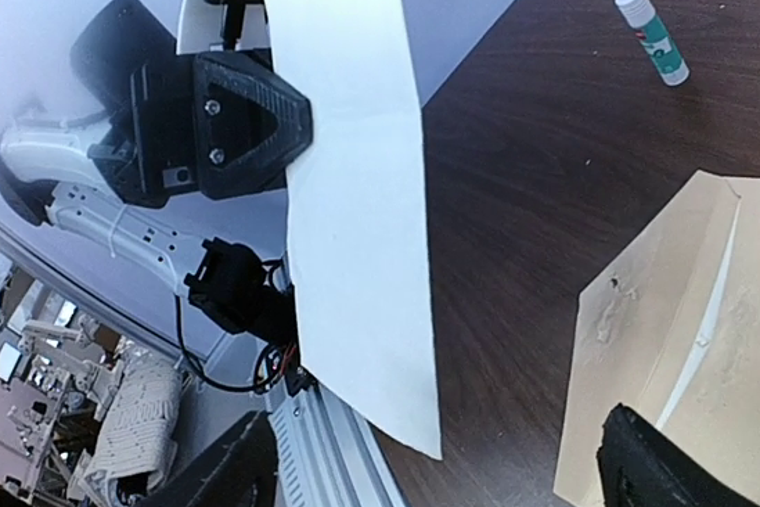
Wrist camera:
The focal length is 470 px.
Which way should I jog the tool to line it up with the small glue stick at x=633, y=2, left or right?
right
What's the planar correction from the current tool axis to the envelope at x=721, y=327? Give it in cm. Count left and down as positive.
-15.5, 6.7
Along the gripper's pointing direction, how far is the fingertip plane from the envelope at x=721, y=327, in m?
0.104
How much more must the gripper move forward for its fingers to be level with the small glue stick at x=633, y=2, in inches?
10.6
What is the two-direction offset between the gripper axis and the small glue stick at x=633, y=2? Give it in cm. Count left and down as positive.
-14.5, -9.1
